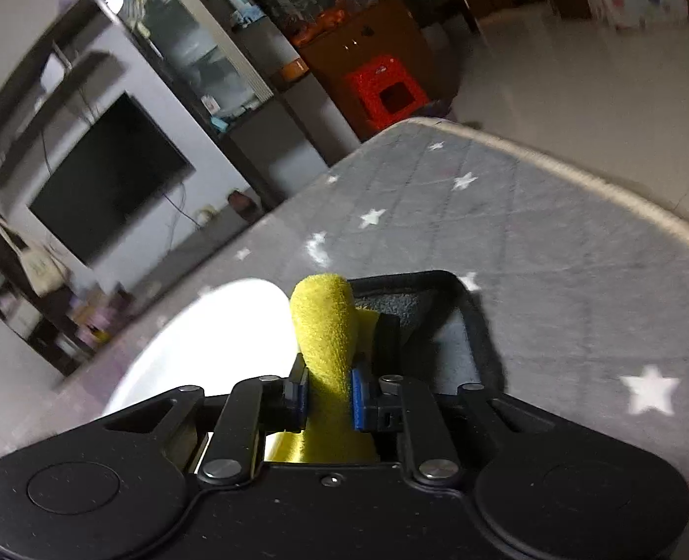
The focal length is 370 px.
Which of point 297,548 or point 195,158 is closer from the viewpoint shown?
point 297,548

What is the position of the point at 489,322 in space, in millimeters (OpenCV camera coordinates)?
(73, 22, 175)

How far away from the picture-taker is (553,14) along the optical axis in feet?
7.915

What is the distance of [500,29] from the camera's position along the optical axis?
2.776 metres

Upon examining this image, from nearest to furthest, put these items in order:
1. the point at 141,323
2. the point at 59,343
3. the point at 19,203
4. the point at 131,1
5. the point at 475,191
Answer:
the point at 475,191, the point at 141,323, the point at 131,1, the point at 19,203, the point at 59,343

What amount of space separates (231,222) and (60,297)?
136.7 cm

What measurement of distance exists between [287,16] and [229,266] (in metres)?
1.981

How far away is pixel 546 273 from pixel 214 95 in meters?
1.697

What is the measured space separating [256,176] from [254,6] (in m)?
0.905

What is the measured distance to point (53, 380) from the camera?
6.052 ft

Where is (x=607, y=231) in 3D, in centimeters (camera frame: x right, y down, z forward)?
(14.3, -2.5, 16.2)

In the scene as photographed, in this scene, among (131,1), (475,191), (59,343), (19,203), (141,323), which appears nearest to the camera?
(475,191)

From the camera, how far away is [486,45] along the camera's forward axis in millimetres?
2574

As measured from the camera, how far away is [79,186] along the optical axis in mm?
1720

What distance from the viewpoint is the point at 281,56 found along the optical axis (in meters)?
1.665

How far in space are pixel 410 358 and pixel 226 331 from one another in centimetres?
15.3

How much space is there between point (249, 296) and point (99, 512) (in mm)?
220

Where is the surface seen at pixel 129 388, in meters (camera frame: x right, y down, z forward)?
(-0.183, 0.095, 0.268)

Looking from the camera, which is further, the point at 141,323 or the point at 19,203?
the point at 19,203

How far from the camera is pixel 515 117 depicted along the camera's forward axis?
5.109 feet

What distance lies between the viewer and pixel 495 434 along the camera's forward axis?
0.064 m

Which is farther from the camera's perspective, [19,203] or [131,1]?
[19,203]

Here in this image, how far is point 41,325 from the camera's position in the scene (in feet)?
5.981
